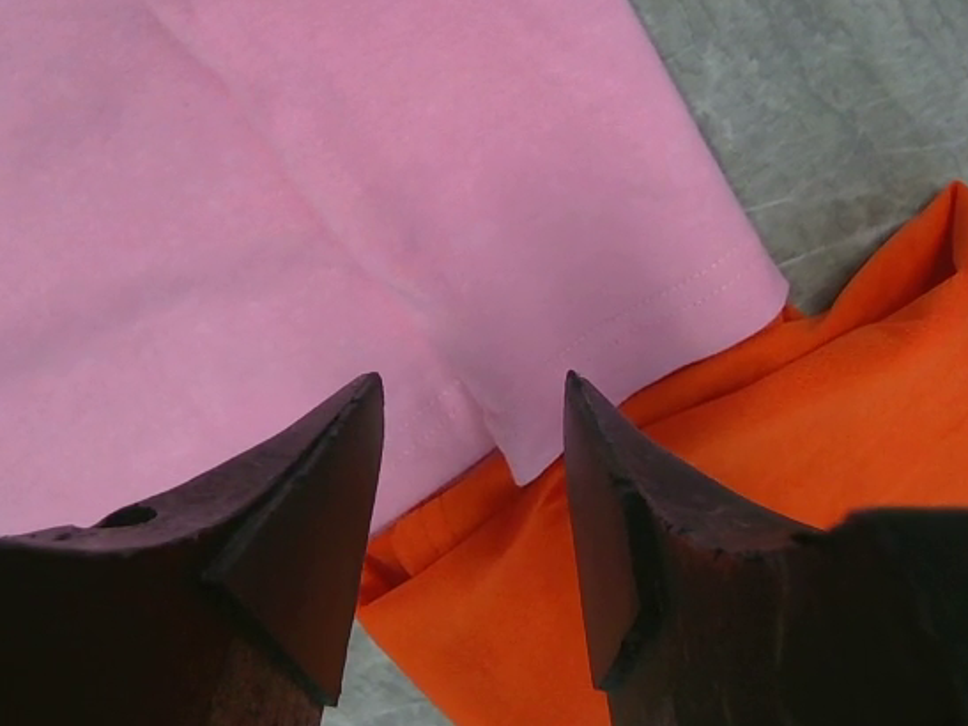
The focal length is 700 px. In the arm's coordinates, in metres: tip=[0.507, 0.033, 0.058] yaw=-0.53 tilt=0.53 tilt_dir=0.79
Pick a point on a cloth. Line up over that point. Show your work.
Cloth: at (899, 397)
Where the gripper would land: (456, 326)
Error right in the image: about 0.110 m
Error up in the image: about -0.013 m
Image right, in the arm's axes = (cos(yaw), sin(yaw)) = (cos(-0.53), sin(-0.53)) = (0.863, -0.506)
Image up, in the arm's axes = (-sin(yaw), cos(yaw)) = (0.506, 0.863)
Move = error right * image right + error up * image up = 0.110 * (0.863, -0.506) + (-0.013) * (0.506, 0.863) = (0.088, -0.067) m
New position = tip + move = (0.507, 0.033) + (0.088, -0.067) = (0.595, -0.034) m
Length of the move = sqrt(0.088^2 + (-0.067)^2) = 0.111 m
Lined up already (within 0.02 m)? 0.111 >= 0.02, so no
